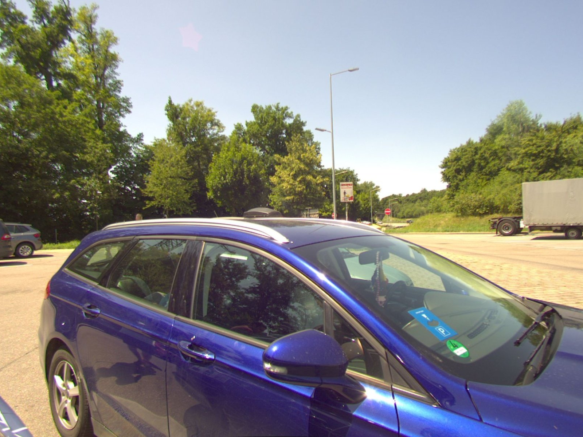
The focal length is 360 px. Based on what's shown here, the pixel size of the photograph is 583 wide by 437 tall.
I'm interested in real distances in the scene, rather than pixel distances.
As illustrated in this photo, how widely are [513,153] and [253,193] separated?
29.1m

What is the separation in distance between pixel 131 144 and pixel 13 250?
96.9ft

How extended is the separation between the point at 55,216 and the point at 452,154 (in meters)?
45.5

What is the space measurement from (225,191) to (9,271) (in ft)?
79.1

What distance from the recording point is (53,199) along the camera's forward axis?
932 inches

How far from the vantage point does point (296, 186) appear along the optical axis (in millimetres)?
25917

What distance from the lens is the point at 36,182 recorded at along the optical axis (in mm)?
26295

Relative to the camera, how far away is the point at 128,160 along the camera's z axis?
38.7 metres

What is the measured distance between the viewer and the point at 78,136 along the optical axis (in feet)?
100

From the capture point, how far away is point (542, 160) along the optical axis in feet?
119

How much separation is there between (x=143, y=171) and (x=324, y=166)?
23.9 metres

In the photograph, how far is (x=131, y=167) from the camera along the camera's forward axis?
124 feet

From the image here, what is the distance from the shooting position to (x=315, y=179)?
25.0 metres

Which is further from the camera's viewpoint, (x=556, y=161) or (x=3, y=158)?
(x=556, y=161)

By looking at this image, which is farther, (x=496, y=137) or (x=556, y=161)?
(x=496, y=137)

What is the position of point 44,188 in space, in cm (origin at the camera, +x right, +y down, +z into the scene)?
(-1675, -198, 2400)

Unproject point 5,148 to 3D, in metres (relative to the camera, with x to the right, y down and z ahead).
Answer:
(-17.63, -4.17, 21.76)

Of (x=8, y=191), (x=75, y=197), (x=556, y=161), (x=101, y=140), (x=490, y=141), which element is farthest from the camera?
(x=490, y=141)

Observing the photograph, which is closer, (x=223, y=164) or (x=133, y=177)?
(x=223, y=164)

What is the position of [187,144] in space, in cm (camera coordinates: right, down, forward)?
(-1316, -913, 4546)

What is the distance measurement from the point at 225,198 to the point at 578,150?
35.1 meters

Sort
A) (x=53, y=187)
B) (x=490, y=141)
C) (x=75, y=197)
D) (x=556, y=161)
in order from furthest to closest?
(x=490, y=141) > (x=556, y=161) > (x=75, y=197) > (x=53, y=187)

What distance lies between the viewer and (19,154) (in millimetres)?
23715
